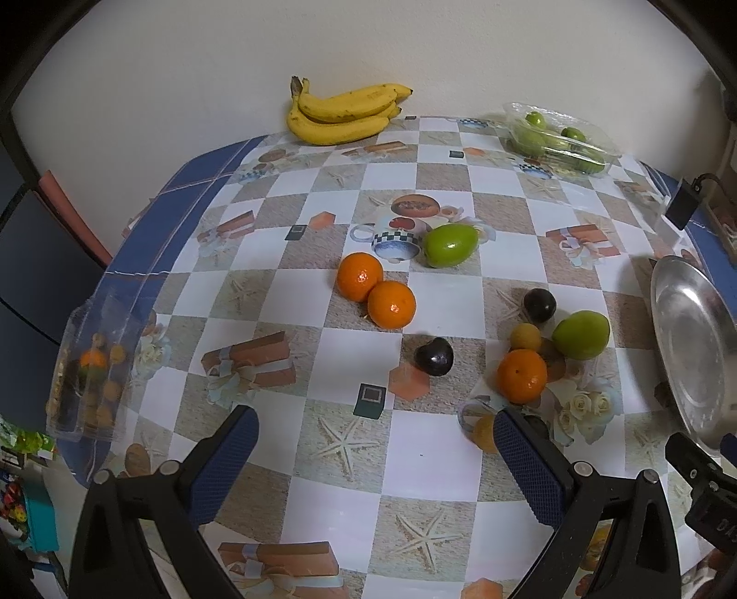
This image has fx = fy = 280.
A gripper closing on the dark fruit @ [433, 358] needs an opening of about 2.7 cm.
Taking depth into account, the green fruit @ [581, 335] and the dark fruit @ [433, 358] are 11.5 cm apart.
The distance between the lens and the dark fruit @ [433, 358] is 18.6 cm.
